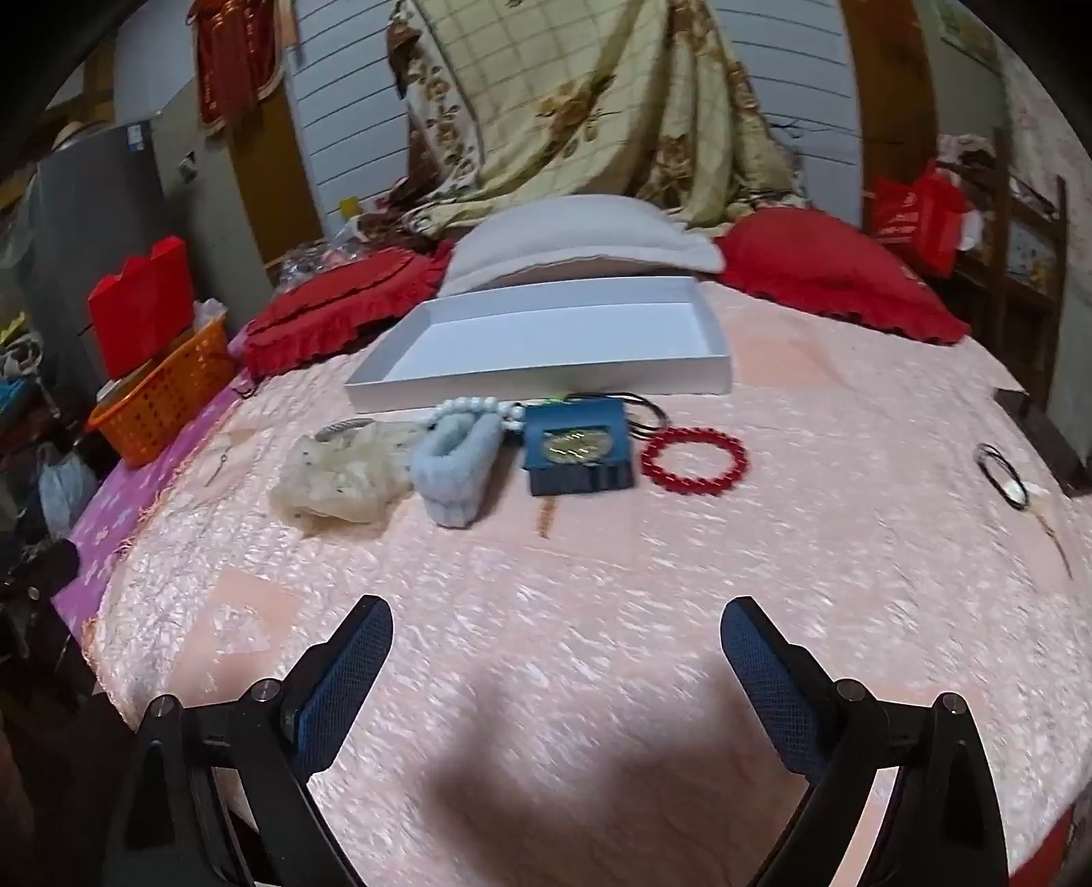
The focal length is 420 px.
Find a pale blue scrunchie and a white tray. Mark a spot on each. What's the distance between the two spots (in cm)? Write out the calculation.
Pale blue scrunchie: at (452, 460), depth ≈ 22.3 cm
White tray: at (605, 333), depth ≈ 39.7 cm
Gap in the image plane ≈ 17.3 cm
Depth gap = 39.7 − 22.3 = 17.4 cm
Distance = √(gap in the image plane² + depth gap²) = √(17.3² + 17.4²) = 24.5 cm
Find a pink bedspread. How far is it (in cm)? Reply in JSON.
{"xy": [555, 722], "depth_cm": 15.3}
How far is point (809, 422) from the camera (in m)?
0.257
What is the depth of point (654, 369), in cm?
29.3
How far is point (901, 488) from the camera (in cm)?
20.0
